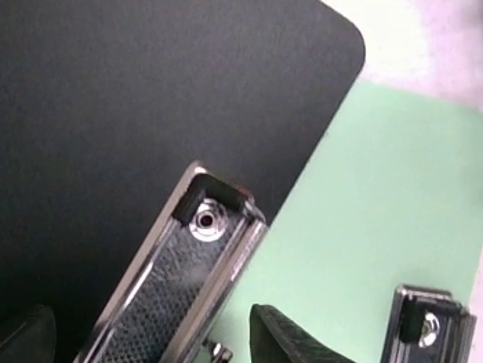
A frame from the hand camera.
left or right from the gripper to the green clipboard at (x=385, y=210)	right
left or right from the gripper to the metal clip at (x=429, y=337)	right
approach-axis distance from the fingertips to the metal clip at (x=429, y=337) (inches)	0.3
